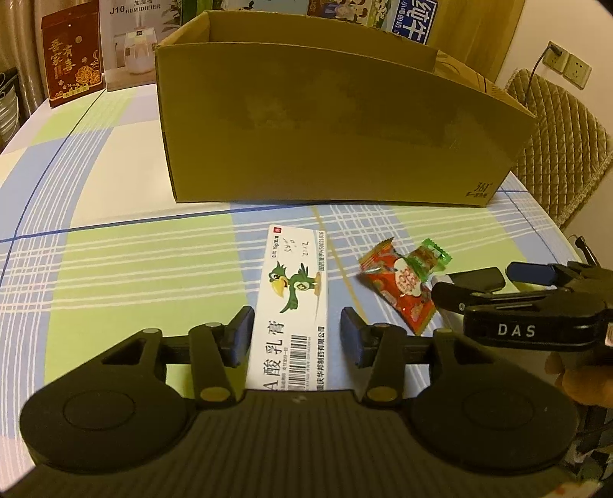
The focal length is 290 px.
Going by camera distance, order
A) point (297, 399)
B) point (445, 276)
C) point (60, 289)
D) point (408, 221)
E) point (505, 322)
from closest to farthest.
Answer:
point (297, 399) → point (505, 322) → point (60, 289) → point (445, 276) → point (408, 221)

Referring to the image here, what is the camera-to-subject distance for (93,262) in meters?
0.170

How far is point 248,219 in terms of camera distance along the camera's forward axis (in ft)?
0.727

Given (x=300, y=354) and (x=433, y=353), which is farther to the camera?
(x=300, y=354)

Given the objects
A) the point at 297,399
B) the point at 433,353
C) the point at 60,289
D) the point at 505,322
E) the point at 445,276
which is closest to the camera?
the point at 297,399

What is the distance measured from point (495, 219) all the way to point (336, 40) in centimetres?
29.8

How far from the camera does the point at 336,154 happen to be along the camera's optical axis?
0.671ft

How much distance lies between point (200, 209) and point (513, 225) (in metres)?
0.353

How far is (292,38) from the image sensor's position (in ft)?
0.956

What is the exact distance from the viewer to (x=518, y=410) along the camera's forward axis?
0.043 m

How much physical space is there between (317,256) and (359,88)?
120 mm

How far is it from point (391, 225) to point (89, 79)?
0.512 meters

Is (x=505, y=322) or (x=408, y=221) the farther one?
(x=408, y=221)

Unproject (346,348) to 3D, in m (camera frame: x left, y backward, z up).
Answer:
(-0.028, -0.165, -0.064)

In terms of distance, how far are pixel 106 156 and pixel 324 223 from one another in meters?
0.241

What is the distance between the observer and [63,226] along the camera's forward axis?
0.182 metres

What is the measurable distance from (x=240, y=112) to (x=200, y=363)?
14.8 cm

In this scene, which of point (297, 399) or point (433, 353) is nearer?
point (297, 399)

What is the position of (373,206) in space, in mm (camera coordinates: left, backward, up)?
(-67, -257, 34)

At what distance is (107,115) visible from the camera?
299 mm

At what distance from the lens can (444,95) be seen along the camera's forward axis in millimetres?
168

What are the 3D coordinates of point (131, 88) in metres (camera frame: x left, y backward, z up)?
(0.279, -0.360, 0.256)

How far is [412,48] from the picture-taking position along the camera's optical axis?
1.022 ft
